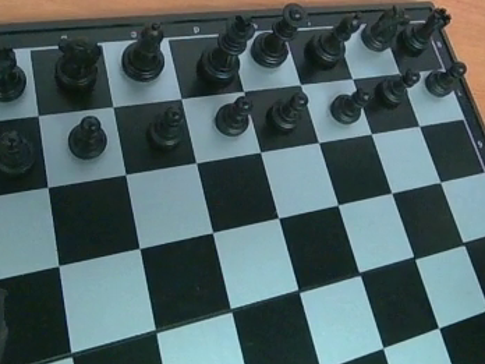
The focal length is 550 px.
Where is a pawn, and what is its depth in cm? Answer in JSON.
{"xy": [441, 82], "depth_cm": 29.8}
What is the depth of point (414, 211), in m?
0.270
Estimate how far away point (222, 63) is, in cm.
25.4
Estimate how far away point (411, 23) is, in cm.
32.2
